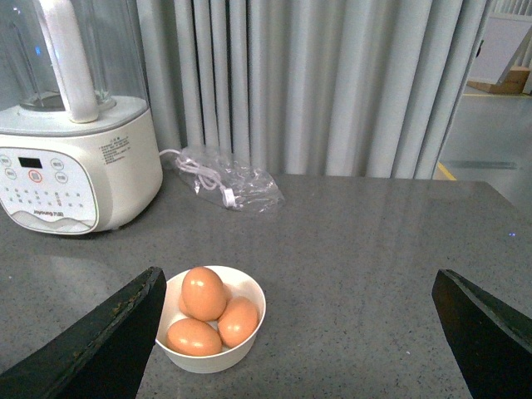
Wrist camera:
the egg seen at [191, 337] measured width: 3.5 centimetres
